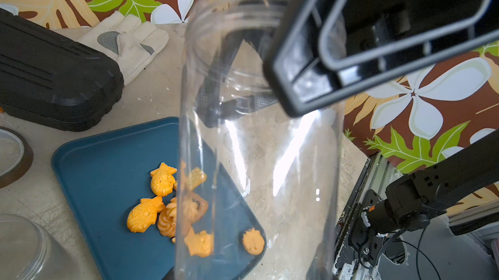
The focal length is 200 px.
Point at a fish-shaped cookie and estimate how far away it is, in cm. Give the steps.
Position in the image: (142, 216)
Edge pixels: (136, 205), (155, 222)
Apparent span = √((155 - 136)² + (222 - 205)²) = 25 px
Actual span ≈ 3.5 cm
Distance from the camera = focal length × actual span / apparent span = 200 × 3.5 / 25 = 28.0 cm
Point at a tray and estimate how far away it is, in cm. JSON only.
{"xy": [103, 165], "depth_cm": 31.1}
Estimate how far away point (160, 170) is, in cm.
33.0
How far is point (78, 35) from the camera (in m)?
0.432
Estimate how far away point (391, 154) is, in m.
0.669
